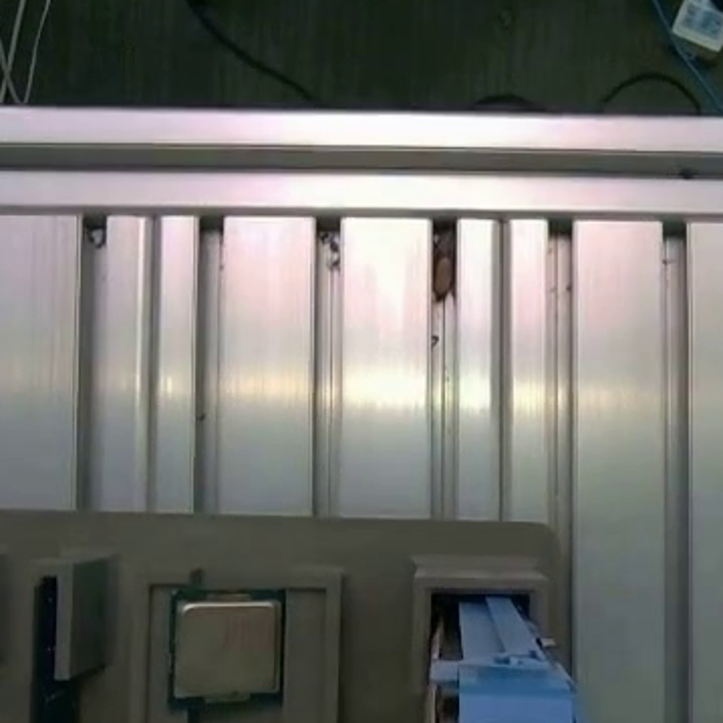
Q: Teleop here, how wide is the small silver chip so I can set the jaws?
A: approximately 3.2 cm
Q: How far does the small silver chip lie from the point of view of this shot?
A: approximately 25.1 cm
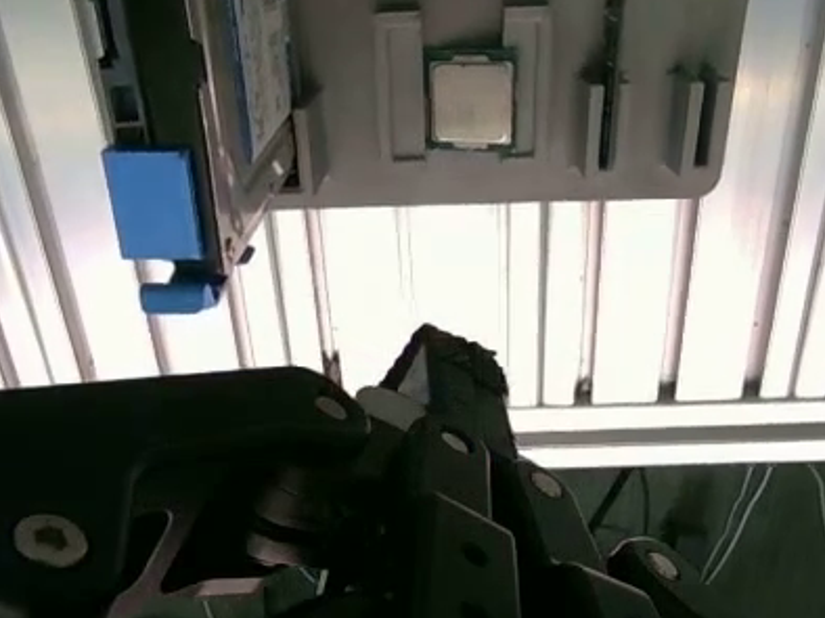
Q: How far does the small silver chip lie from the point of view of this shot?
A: approximately 31.4 cm
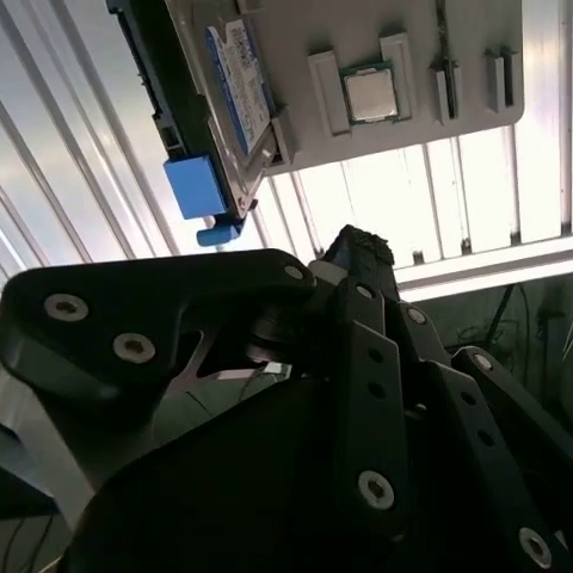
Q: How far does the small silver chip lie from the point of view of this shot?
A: approximately 31.4 cm
